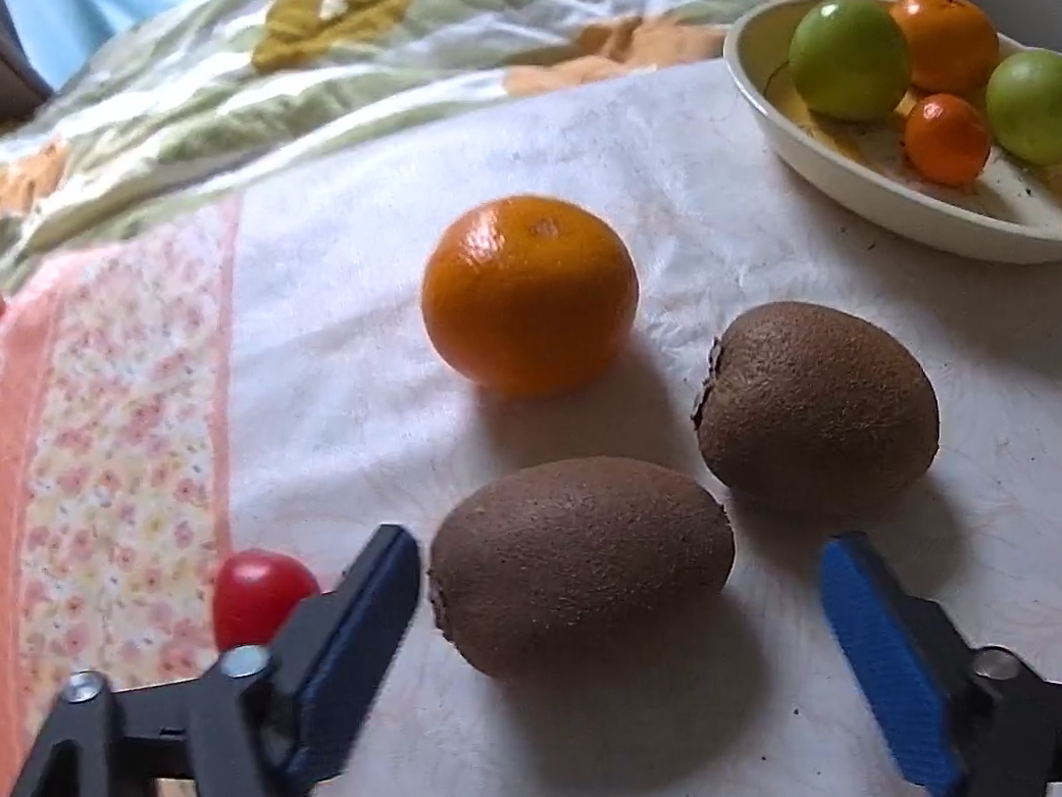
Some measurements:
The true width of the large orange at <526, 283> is 5.4 centimetres.
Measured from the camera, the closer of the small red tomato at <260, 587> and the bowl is the small red tomato.
